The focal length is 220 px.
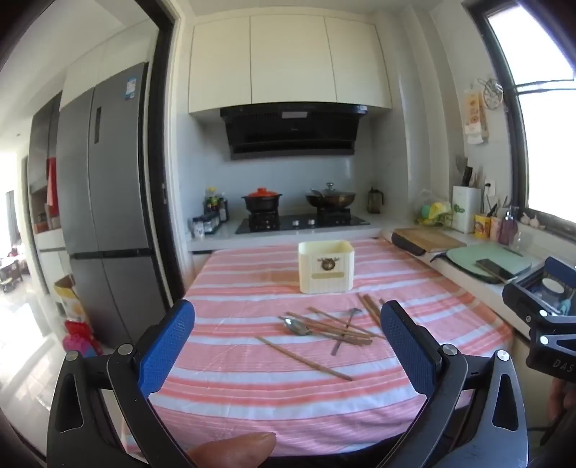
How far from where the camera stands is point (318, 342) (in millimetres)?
438

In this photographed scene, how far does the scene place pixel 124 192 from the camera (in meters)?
0.916

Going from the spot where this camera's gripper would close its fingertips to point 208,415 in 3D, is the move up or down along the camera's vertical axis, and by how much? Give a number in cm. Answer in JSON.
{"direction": "down", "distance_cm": 24.6}

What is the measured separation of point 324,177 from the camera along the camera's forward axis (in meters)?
1.601

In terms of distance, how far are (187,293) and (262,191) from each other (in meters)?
0.828

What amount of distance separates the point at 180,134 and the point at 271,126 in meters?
0.585

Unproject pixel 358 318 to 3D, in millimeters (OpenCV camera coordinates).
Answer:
(180, 197, 506)

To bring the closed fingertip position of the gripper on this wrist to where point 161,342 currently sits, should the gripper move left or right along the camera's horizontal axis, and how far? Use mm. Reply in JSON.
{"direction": "left", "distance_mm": 51}

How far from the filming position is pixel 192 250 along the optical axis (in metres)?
1.077

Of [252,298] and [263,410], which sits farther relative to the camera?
[252,298]

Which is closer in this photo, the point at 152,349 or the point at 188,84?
the point at 152,349

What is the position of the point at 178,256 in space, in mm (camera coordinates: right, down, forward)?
(-534, 88, 1009)

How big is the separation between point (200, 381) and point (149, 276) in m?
0.921

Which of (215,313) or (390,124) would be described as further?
(390,124)

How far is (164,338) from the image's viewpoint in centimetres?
7.6

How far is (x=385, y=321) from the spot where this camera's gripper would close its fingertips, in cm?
6.0

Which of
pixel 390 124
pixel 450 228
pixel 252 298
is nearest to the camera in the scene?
pixel 252 298

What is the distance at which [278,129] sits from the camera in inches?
52.24

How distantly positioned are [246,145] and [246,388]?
140.8cm

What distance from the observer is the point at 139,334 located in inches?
44.37

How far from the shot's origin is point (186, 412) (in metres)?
0.253

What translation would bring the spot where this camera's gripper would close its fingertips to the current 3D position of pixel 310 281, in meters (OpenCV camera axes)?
(0.072, 0.090, 0.502)

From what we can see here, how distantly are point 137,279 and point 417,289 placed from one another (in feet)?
4.335

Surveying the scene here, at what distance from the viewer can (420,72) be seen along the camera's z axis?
3.047 feet

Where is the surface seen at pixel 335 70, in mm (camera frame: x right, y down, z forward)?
(305, -1027, 1056)

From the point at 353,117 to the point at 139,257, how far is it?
5.063 feet

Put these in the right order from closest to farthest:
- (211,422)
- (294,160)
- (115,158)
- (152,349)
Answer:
(152,349)
(211,422)
(115,158)
(294,160)
